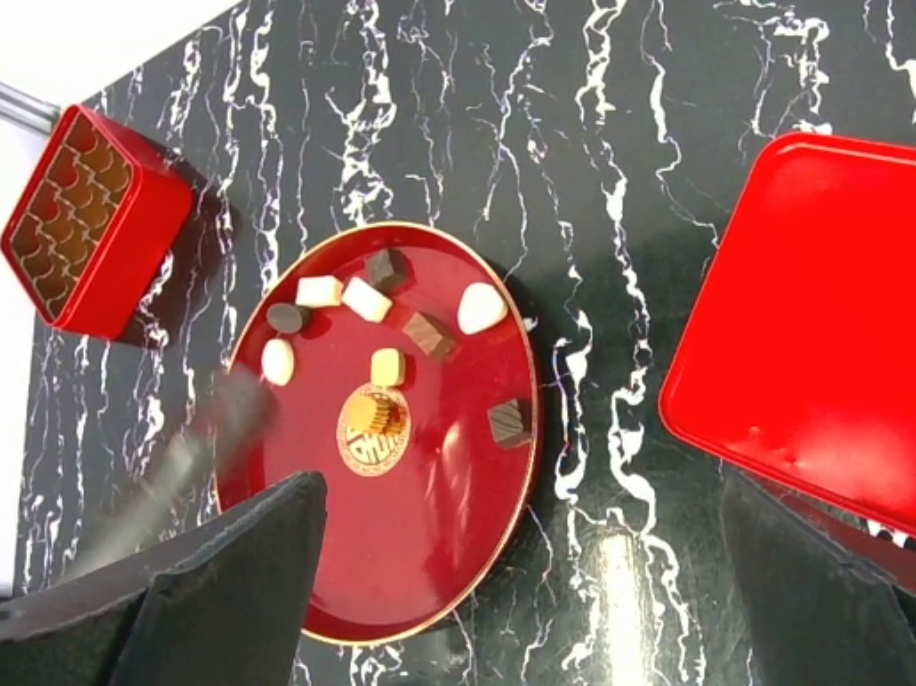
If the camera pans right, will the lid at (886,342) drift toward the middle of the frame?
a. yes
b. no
a.
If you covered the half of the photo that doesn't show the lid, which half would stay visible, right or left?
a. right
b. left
a.
